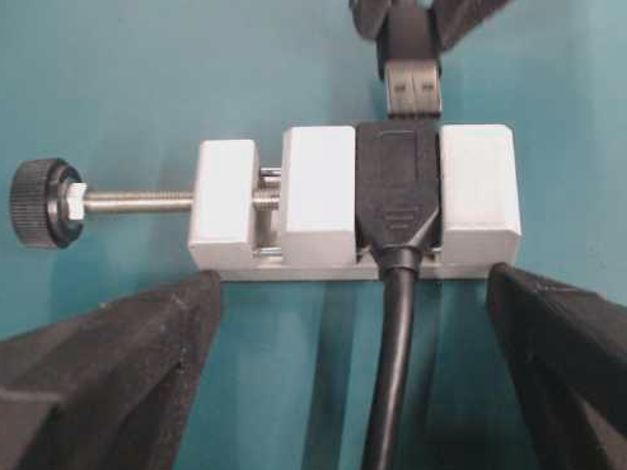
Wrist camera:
| distance between the surface at x=393, y=395 and the white vise block at x=476, y=197 | 1.6 in |
| depth offset the surface at x=274, y=40 relative to the white vise block at x=476, y=197 | 1.5 in |
| depth of the surface at x=393, y=395 | 5.7 in |
| the surface at x=73, y=202 observed depth | 6.2 in |
| the surface at x=57, y=73 camera range | 7.7 in |
